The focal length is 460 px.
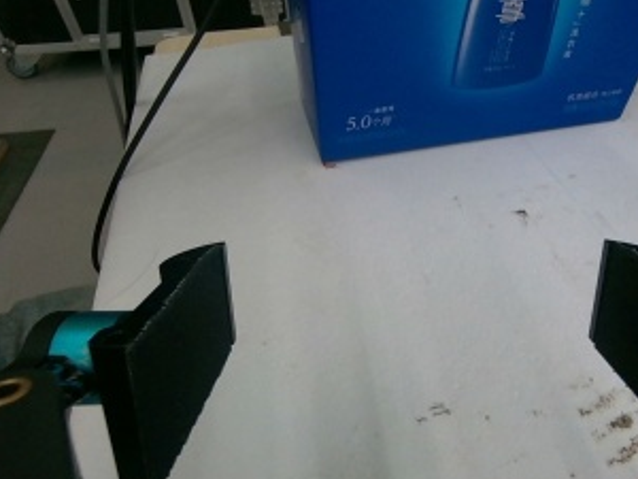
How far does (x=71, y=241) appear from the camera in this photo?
1255 mm

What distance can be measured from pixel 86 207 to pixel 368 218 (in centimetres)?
124.8

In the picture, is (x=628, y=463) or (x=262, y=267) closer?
(x=628, y=463)

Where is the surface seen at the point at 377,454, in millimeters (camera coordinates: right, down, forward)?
(25, 92, 197)

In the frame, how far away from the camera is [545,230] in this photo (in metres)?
0.278

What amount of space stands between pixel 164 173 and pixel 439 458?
0.858 ft

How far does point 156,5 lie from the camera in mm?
1826

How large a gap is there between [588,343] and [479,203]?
11.3 cm

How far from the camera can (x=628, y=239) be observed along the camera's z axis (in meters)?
0.268

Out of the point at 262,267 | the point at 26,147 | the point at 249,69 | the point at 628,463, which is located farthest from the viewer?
the point at 26,147

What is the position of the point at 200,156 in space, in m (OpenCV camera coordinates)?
(-0.087, -0.062, 0.356)

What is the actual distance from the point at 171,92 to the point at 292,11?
16.7cm

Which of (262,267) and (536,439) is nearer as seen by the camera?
(536,439)

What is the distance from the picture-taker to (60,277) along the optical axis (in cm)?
117.0

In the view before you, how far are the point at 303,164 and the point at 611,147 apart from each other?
234 mm

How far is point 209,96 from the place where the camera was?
417 mm

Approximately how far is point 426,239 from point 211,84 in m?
0.266

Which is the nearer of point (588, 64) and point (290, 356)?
point (290, 356)

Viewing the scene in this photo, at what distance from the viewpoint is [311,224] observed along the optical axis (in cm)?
29.6

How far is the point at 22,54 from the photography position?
74.48 inches

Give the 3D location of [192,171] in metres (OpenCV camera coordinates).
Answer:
(-0.090, -0.049, 0.343)

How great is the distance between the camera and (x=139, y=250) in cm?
29.2

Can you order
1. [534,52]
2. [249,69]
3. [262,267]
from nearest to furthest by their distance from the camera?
1. [262,267]
2. [534,52]
3. [249,69]
